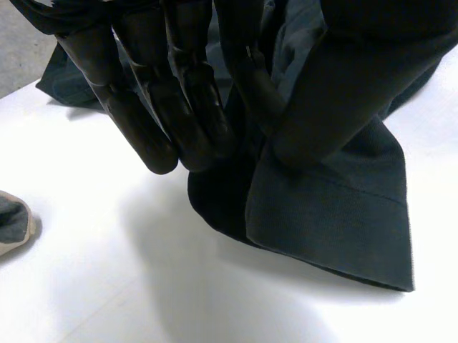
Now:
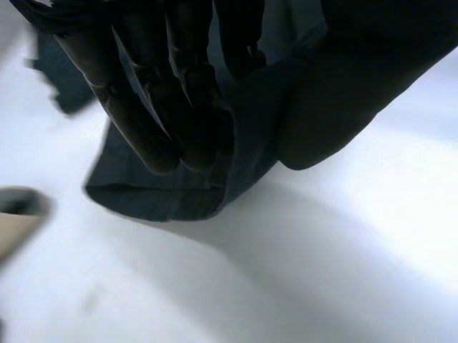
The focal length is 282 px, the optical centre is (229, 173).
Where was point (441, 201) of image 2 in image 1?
out of view
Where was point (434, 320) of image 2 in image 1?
out of view
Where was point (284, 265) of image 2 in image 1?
out of view
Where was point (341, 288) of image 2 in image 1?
out of view
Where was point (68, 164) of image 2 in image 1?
[73, 177]
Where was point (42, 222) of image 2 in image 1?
out of view
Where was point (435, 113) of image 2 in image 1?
out of view
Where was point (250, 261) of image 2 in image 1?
out of view
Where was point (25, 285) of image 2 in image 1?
out of view
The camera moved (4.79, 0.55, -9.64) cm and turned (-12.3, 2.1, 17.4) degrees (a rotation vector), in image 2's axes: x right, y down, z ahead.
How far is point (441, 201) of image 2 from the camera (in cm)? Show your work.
Same point in image 1: out of view, so can't triangulate
Estimated depth ≈ 18.6 cm
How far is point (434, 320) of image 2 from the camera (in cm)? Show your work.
Same point in image 1: out of view, so can't triangulate
Estimated depth ≈ 16.7 cm
